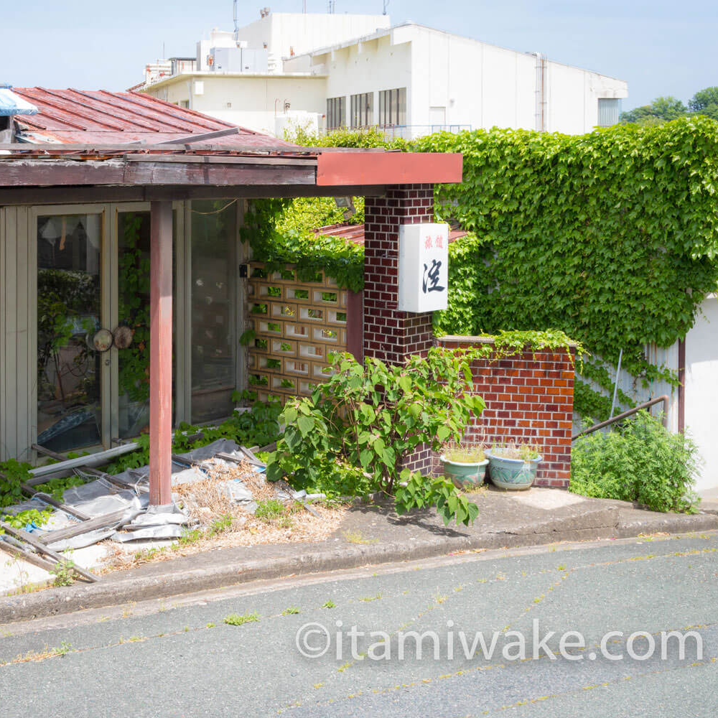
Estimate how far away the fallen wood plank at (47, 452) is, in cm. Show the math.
Edges: (31, 446), (66, 459)
Physical size ≈ 34.6 cm
Size in the image = √((66 − 31)² + (459 − 446)²) = 37 px
Focal length ≈ 1010 px
Distance from the camera = focal length × physical size / size in the image = 1010 × 34.6 / 37 = 944.5 cm
